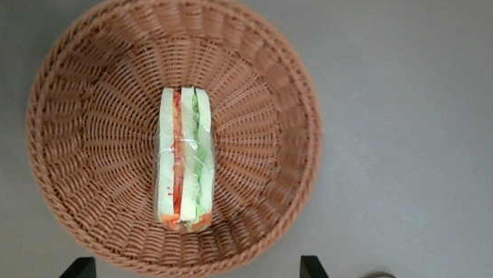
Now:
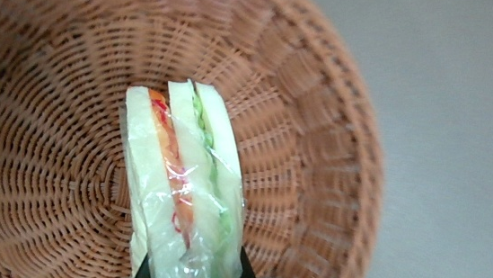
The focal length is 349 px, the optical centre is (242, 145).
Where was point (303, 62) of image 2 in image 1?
[280, 70]
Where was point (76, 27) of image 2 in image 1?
[149, 43]
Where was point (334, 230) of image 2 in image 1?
[295, 168]
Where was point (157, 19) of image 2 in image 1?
[196, 40]
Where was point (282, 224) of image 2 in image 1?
[266, 166]
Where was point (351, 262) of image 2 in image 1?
[302, 185]
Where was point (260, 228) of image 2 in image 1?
[253, 168]
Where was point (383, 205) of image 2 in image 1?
[331, 159]
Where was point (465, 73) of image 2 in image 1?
[386, 78]
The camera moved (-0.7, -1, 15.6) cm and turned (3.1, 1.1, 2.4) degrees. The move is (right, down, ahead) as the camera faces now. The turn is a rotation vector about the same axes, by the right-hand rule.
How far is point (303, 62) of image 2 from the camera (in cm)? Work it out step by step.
In image 1: (280, 70)
Lens distortion: small
Corrected for the turn = (280, 70) rotated by (-3.1, -1.1, -2.4) degrees = (270, 88)
Shift in x = 270 − 303 = -33 px
Pixels from centre = 270 − 242 = 28 px
Depth = (focal length × move right − pixels from centre × move ahead) / shift = (349 × (-0.7) − 28 × 15.6) / (-33) = (-244.3 − 436.8) / (-33) = -681.1 / (-33) = 20.6 cm
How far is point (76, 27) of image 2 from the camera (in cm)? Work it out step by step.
In image 1: (149, 43)
Lens distortion: small
Corrected for the turn = (149, 43) rotated by (-3.1, -1.1, -2.4) degrees = (139, 67)
Shift in x = 139 − 76 = 63 px
Pixels from centre = 139 − 242 = -103 px
Depth = (focal length × move right − pixels from centre × move ahead) / shift = (349 × (-0.7) − (-103) × 15.6) / 63 = (-244.3 − (-1606.8)) / 63 = 1362.5 / 63 = 21.6 cm
